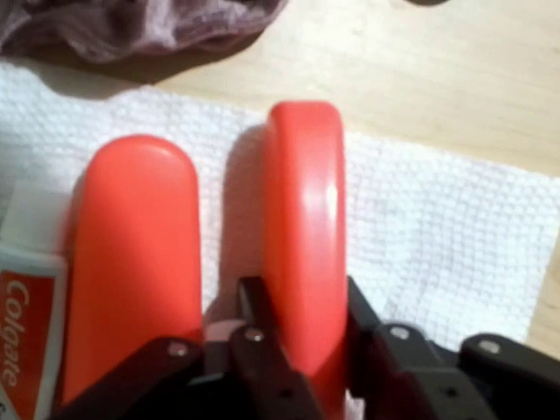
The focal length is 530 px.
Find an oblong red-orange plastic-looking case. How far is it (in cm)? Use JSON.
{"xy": [135, 282], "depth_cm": 15.0}
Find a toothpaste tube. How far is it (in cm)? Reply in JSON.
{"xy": [6, 347], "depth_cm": 15.5}
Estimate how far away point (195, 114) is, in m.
0.178
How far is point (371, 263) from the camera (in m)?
0.189
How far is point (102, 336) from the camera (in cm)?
15.0
